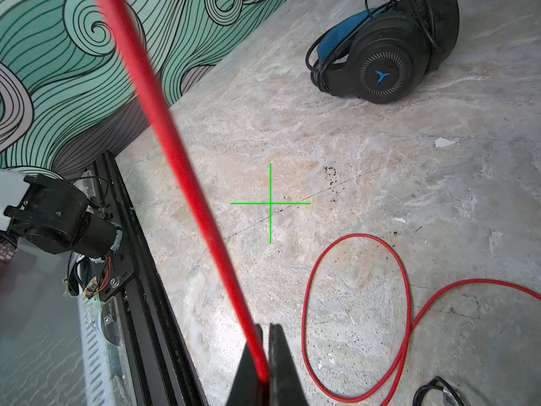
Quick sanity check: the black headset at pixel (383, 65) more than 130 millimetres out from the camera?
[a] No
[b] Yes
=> b
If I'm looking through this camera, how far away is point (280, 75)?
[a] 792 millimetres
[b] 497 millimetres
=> b
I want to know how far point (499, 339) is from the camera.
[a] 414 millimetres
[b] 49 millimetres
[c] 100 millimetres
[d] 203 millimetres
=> d
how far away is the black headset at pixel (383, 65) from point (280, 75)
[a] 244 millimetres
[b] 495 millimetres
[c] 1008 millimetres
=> a
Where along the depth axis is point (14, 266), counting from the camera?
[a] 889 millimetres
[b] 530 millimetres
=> b
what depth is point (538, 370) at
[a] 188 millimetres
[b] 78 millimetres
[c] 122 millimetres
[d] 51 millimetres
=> a
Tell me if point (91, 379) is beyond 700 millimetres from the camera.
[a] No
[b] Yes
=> a
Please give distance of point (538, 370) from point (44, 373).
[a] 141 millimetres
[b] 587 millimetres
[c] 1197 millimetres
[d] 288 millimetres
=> b
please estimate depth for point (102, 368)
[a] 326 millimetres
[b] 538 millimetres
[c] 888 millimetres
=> a
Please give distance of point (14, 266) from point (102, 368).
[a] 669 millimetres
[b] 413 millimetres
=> b
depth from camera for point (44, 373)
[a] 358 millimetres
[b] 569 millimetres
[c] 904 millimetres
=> a
